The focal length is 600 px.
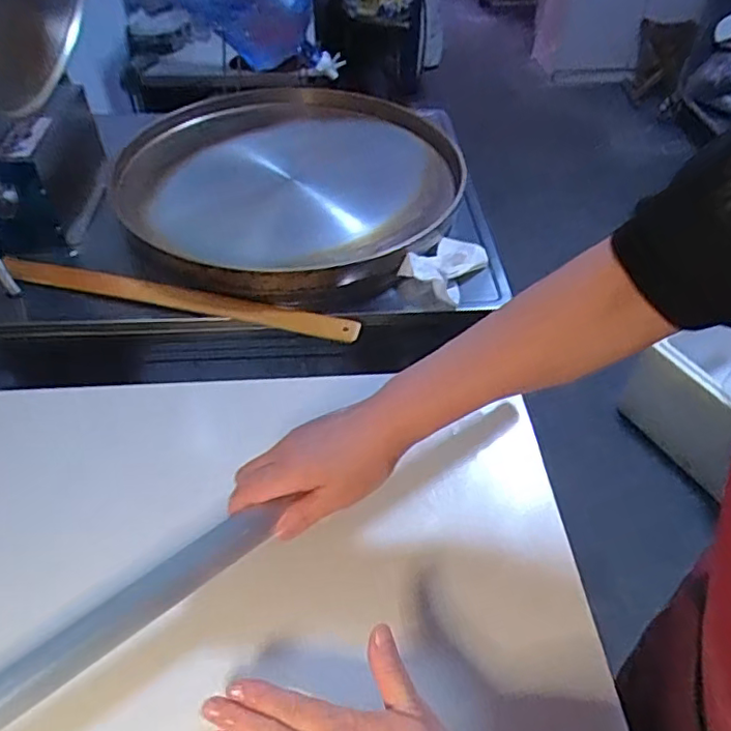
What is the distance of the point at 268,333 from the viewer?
849mm

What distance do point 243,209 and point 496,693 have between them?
0.790 metres

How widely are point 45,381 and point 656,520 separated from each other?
1506 mm

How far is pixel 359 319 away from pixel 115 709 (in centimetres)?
54.8

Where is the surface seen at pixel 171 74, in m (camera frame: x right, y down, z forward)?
(-0.542, -0.814, 1.667)

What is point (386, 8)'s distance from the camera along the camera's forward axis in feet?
7.024

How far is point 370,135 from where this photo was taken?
1115mm

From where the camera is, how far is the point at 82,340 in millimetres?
818

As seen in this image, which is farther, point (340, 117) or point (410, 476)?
point (340, 117)

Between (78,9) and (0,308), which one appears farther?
(78,9)

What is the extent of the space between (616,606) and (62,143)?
5.258ft

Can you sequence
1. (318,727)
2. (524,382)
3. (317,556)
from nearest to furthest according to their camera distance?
(318,727)
(524,382)
(317,556)

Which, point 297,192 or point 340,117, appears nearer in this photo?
point 297,192

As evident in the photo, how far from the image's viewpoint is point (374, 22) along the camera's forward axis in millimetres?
2102

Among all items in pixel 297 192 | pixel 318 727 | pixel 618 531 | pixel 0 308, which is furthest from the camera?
pixel 618 531

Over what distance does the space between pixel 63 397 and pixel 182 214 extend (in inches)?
16.65

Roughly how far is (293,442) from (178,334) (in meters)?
0.450

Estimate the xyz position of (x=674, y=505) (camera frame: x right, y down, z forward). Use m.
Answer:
(0.834, 0.379, 1.612)

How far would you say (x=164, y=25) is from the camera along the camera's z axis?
5.090ft

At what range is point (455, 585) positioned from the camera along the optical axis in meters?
0.482

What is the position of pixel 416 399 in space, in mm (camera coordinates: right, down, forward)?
(37, 25, 435)

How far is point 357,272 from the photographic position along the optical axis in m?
0.854

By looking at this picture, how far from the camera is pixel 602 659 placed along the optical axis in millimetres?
440
